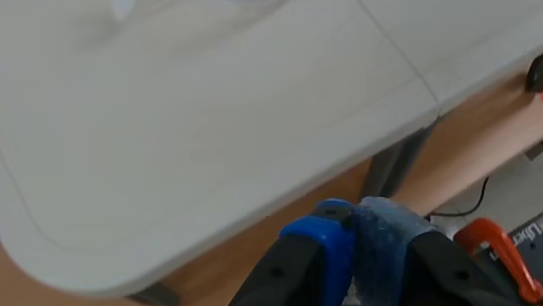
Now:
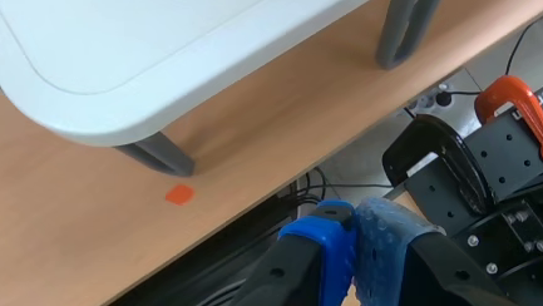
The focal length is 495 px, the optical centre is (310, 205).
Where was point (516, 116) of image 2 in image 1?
[492, 256]
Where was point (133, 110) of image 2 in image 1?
[128, 268]
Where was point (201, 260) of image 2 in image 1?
out of view
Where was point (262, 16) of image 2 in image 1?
[256, 182]
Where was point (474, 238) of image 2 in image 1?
out of view
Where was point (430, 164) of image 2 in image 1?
hidden
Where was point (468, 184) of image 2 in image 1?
out of view
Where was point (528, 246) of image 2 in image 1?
out of view
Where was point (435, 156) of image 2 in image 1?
hidden
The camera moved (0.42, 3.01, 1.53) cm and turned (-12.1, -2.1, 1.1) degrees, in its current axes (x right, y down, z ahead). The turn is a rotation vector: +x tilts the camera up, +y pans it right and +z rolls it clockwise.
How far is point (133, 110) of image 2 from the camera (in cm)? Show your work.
Match in image 1: (128, 268)
Lens distortion: small
With the camera's turn undone = (128, 268) rotated by (12.1, 2.1, -1.1) degrees = (149, 166)
Parallax in y = 166 − 110 = 56 px
Pixels from centre = 166 − 205 = -39 px
Depth = (focal length × move down − pixels from centre × move ahead) ÷ parallax = (495 × 3.01 − (-39) × 1.53) ÷ 56 = (1489.95 − (-59.67)) ÷ 56 = 1549.62 ÷ 56 = 27.7 cm
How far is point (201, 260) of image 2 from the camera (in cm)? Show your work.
Match in image 1: out of view, so can't triangulate
Depth ≈ 55.7 cm
